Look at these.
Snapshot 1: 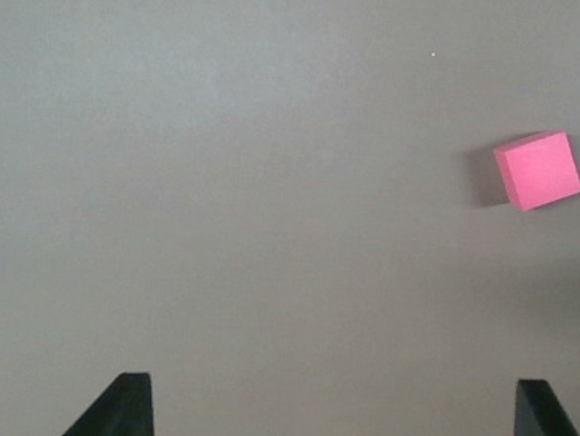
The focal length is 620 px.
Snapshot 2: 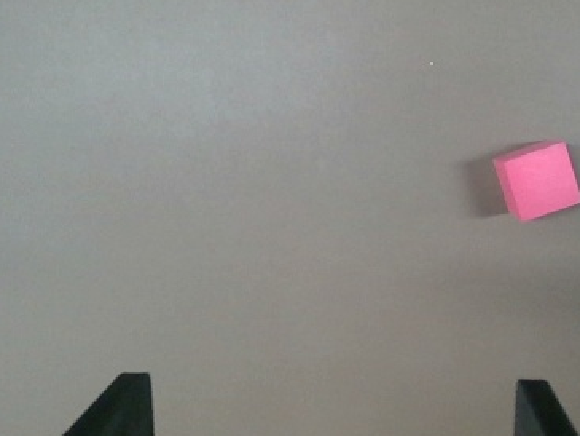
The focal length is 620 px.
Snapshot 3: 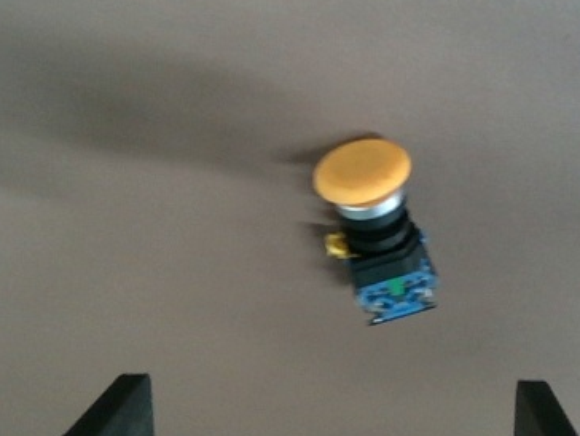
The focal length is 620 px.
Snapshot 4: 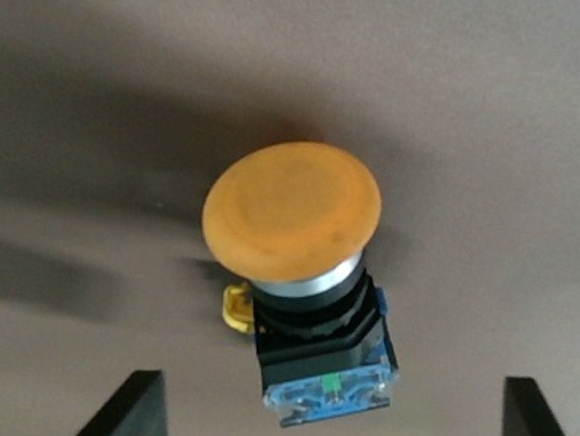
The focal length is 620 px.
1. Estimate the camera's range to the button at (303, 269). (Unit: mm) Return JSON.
{"value_mm": 128}
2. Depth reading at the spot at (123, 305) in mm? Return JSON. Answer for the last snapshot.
{"value_mm": 180}
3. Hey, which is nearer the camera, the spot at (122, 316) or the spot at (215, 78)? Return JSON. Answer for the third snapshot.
{"value": "spot at (215, 78)"}
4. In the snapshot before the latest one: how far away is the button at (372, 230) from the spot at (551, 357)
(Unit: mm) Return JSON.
{"value_mm": 164}
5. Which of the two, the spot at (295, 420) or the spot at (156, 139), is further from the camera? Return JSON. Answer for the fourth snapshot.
{"value": "spot at (295, 420)"}
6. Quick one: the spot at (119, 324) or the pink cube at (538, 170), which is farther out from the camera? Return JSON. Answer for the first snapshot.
{"value": "spot at (119, 324)"}
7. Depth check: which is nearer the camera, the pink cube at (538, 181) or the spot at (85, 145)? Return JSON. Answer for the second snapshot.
{"value": "pink cube at (538, 181)"}
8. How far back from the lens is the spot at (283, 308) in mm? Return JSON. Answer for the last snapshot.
{"value_mm": 143}
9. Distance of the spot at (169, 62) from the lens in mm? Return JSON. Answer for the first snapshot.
{"value_mm": 651}
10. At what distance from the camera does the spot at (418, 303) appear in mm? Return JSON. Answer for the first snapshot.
{"value_mm": 647}
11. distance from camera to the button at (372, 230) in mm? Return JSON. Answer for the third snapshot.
{"value_mm": 252}
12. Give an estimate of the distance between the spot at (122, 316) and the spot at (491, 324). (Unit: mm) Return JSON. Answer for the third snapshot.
{"value_mm": 187}
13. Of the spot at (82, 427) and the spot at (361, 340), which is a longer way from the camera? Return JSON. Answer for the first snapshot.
{"value": "spot at (361, 340)"}
